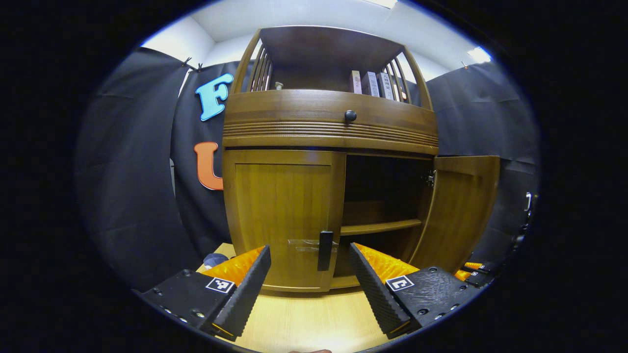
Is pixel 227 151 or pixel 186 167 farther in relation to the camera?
pixel 186 167

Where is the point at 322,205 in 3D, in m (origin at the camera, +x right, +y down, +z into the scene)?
(0.020, 0.065, 0.334)

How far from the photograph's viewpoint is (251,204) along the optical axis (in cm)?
31.9

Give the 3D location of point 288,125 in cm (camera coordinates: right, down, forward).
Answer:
(-4.8, -11.9, 29.2)

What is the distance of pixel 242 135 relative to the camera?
285 mm

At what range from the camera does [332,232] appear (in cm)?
33.7

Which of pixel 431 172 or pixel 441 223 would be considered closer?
pixel 441 223

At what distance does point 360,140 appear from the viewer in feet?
1.001

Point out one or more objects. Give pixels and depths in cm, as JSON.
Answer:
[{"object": "brown wooden shoe cabinet", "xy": [328, 127], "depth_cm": 29.9}, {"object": "black upright handle", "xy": [325, 250], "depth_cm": 34.0}, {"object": "drawer knob", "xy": [350, 116], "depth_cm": 28.5}]

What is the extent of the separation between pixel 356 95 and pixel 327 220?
1.073 feet

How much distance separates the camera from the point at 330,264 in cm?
36.0

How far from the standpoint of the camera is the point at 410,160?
0.426 meters

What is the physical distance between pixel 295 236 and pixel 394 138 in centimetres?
34.2

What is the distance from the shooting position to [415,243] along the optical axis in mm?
361

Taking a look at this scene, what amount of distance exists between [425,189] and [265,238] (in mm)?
443

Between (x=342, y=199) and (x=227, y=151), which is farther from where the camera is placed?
(x=342, y=199)

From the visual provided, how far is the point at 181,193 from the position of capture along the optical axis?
662 mm

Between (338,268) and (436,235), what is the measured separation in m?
0.367
